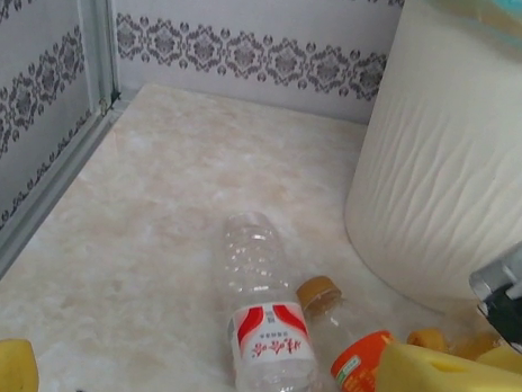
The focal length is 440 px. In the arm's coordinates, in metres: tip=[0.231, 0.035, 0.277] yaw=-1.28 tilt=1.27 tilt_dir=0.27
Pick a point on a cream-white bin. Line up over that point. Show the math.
Cream-white bin: at (462, 175)
Spot straight below the gripper: below the image
Offset right in the image: about 0.199 m
Offset up in the image: about 0.211 m
Image right, in the arm's axes = (cos(yaw), sin(yaw)) = (cos(-1.28), sin(-1.28)) = (0.287, -0.958)
Image up, in the arm's axes = (-sin(yaw), cos(yaw)) = (0.958, 0.287)
Move = offset right * image right + offset up * image up = 0.199 * (0.287, -0.958) + 0.211 * (0.958, 0.287) = (0.259, -0.130) m
New position = tip + move = (0.231, 0.035) + (0.259, -0.130) = (0.490, -0.095) m
Length of the move = sqrt(0.259^2 + (-0.130)^2) = 0.290 m
Already lined up (within 0.02 m)? 0.290 >= 0.02, so no
